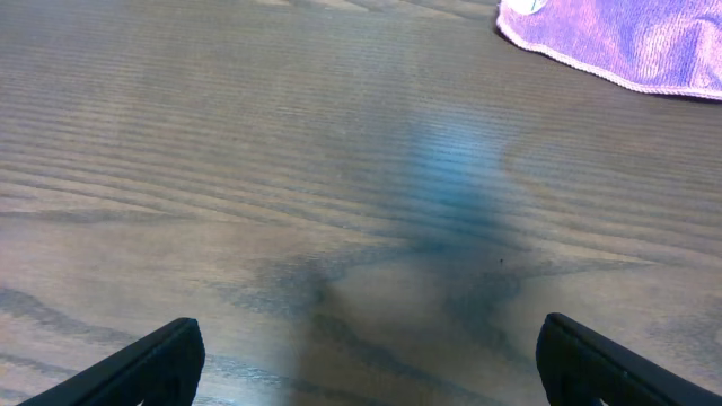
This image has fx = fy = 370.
If I want the jaws centered on the cloth at (x=645, y=43) vertically in the wrist view, how far up or down do I go?
Approximately 0.062 meters up.
Lateral shift needed to align the end effector with the cloth at (x=645, y=43)?
About 0.193 meters to the right, I think.
The cloth at (x=645, y=43) — how far ahead of the fingertips along the approach axis?
Roughly 0.200 meters ahead of the tips.
